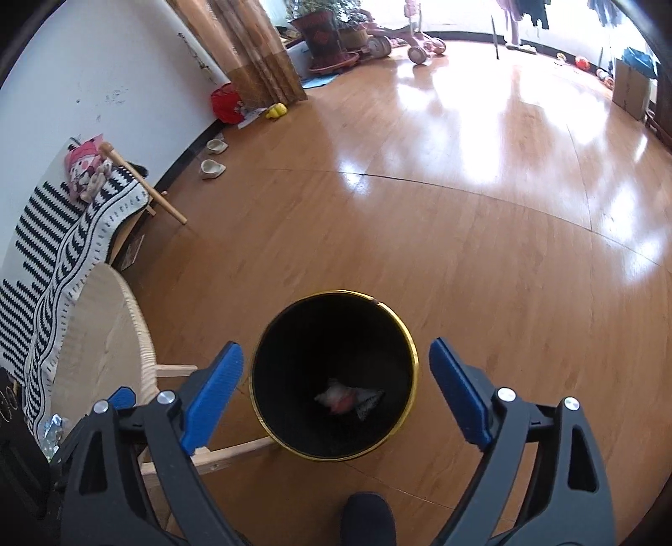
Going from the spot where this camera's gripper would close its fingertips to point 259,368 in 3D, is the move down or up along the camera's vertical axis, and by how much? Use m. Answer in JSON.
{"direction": "down", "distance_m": 0.110}

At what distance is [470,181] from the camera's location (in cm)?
69.8

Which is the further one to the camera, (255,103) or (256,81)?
(255,103)

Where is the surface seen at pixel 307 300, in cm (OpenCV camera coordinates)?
(-4.5, 3.9, 38.6)

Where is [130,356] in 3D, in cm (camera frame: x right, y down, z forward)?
(-22.9, 9.1, 20.6)

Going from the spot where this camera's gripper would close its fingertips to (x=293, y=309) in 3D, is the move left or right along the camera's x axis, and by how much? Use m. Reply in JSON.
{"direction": "left", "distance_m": 0.068}

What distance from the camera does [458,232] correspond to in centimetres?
63.3

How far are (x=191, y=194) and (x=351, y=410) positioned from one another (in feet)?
4.805

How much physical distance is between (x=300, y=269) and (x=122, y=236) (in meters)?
0.877

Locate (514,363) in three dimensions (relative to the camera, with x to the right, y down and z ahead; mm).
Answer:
(384, 190, 437)

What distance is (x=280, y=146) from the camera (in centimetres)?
118.9

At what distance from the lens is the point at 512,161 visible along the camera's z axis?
2.229 ft

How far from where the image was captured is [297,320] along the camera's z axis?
0.412 m

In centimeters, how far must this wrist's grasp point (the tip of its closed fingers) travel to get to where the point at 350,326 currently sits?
35.1

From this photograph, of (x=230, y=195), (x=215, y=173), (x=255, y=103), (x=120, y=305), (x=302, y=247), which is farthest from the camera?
(x=255, y=103)

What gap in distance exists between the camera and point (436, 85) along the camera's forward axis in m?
1.076

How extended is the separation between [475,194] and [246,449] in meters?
0.889

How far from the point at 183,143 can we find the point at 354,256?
183.8 centimetres

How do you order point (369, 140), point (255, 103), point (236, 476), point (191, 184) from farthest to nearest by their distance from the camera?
point (255, 103)
point (191, 184)
point (369, 140)
point (236, 476)

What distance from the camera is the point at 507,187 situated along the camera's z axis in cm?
64.1

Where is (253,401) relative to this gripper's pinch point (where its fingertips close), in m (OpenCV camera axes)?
(-0.124, 0.149, 0.202)

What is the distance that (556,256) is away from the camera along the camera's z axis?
49.5 cm

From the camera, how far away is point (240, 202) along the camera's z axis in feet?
3.429

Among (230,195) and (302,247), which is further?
(230,195)

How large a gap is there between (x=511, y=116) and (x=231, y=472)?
1.675 m

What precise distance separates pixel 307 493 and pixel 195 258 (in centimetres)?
95.3

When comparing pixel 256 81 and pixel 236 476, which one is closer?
pixel 236 476
